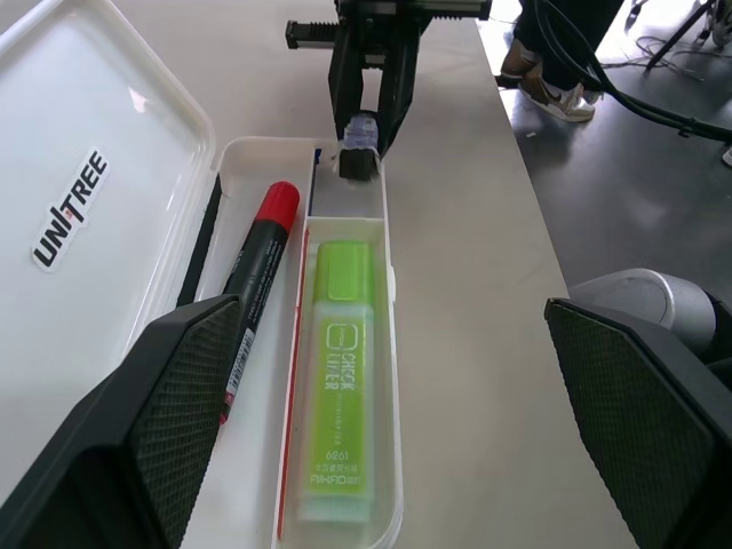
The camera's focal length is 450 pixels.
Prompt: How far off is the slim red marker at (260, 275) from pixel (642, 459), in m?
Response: 0.16

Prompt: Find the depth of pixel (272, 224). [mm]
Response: 210

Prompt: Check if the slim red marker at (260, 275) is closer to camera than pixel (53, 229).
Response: no

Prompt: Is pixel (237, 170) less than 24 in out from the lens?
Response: yes

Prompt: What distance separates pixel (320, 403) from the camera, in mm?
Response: 156

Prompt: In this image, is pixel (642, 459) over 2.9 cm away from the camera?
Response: yes

